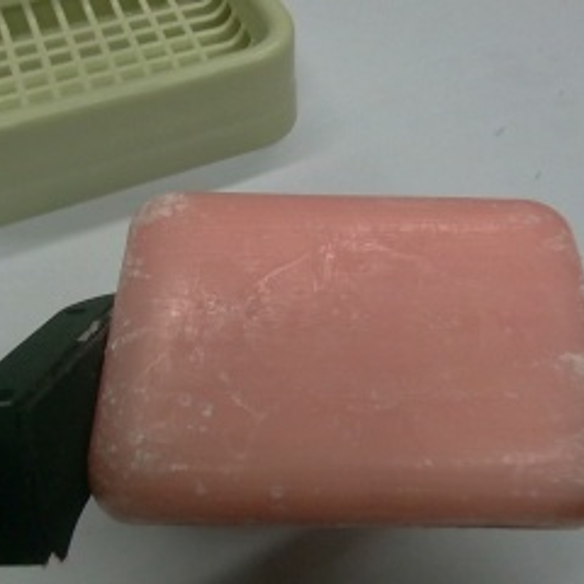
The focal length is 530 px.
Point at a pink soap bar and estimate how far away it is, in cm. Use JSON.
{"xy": [358, 378], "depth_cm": 7.1}
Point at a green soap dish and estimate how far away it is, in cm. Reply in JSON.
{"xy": [47, 103], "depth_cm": 14.0}
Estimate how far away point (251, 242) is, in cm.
8.1
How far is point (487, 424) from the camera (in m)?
0.069
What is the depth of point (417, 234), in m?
0.082
